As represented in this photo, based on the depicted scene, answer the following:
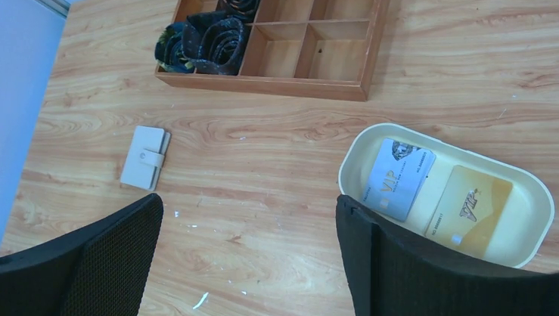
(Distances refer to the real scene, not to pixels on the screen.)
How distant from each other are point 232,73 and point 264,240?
0.797ft

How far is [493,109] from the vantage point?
369 millimetres

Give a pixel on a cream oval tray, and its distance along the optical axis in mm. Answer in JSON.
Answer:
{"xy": [541, 199], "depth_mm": 313}

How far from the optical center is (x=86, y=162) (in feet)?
2.062

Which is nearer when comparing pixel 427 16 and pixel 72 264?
pixel 72 264

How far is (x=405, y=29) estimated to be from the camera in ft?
1.411

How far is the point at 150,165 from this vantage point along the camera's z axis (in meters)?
0.533

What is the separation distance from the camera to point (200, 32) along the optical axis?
494 mm

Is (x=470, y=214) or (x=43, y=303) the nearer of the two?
(x=43, y=303)

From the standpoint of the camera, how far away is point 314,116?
453 mm

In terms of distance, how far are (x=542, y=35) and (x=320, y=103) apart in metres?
0.253

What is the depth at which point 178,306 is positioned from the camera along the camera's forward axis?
466 millimetres

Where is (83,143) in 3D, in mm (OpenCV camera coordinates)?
(-405, -30, 646)

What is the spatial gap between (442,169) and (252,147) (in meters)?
0.250

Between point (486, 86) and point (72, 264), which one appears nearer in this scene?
point (72, 264)

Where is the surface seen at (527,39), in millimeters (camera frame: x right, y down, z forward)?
(274, -131, 373)

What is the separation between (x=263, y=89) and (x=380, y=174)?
20.5 cm

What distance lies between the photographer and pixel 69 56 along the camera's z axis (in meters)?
0.748
